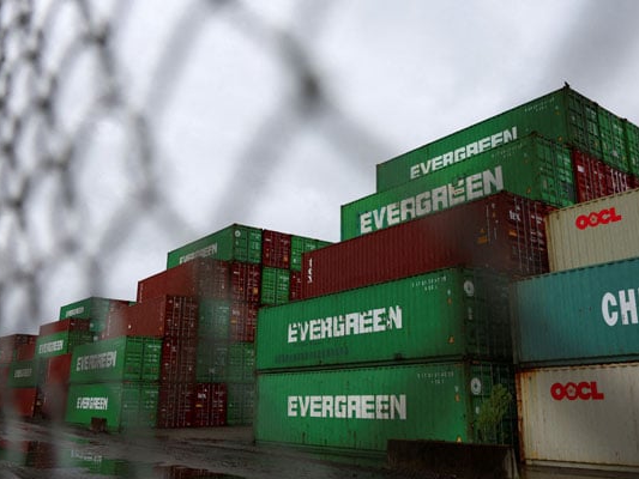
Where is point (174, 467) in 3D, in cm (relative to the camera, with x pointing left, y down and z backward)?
(489, 774, -1927)

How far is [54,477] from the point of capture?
54.7 ft

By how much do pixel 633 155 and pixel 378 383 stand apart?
57.5 feet

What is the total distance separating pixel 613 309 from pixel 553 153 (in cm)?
913

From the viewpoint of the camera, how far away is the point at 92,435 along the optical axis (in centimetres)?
3412

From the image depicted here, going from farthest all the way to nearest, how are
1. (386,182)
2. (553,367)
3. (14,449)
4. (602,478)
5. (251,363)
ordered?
(251,363) → (386,182) → (14,449) → (553,367) → (602,478)

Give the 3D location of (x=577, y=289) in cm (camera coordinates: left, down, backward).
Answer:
(-798, 154, -1679)

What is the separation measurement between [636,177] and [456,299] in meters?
13.9

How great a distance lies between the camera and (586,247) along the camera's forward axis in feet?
62.1

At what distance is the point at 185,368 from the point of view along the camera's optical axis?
38.3m

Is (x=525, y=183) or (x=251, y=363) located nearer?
(x=525, y=183)

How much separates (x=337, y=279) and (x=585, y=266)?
10.8 meters

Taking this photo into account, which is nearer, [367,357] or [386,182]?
[367,357]

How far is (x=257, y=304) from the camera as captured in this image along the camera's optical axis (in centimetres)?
4060

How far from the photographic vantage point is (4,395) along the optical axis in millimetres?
6327

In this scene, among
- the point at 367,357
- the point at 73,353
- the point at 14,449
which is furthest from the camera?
the point at 73,353

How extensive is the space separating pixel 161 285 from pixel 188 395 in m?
8.45

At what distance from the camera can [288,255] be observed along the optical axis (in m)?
43.3

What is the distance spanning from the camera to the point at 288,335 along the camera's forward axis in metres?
25.3

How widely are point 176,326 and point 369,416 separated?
904 inches

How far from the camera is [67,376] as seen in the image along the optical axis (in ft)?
152

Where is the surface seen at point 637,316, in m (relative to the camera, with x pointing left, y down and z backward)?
(-8.98, 2.19, -15.21)

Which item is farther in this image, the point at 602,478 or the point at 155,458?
the point at 155,458
